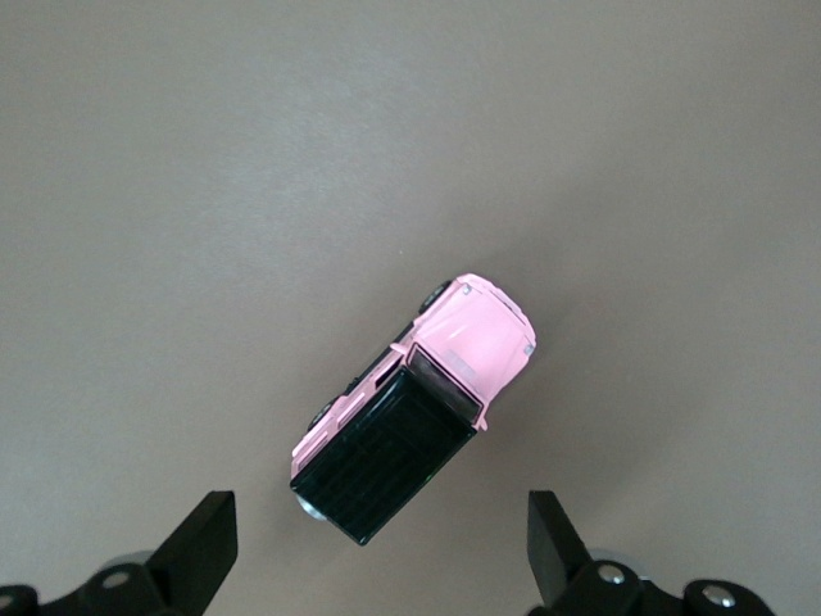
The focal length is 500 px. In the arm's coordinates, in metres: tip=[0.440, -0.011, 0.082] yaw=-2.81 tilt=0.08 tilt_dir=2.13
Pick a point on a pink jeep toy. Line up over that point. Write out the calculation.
Pink jeep toy: at (411, 411)
Where the gripper would land: (387, 451)
Error right in the picture ≈ 0.011 m
Error up in the picture ≈ 0.016 m
Picture right, in the arm's axes = (cos(yaw), sin(yaw)) = (cos(-2.81), sin(-2.81)) = (-0.946, -0.326)
Picture up, in the arm's axes = (-sin(yaw), cos(yaw)) = (0.326, -0.946)
Move = error right × picture right + error up × picture up = 0.011 × (-0.946, -0.326) + 0.016 × (0.326, -0.946) = (-0.005, -0.019) m
Target = tip + move = (0.440, -0.011) + (-0.005, -0.019) = (0.435, -0.030) m
Length of the move = √((-0.005)² + (-0.019)²) = 0.01965 m
Lined up to begin with (within 0.02 m)? 0.01965 < 0.02, so yes
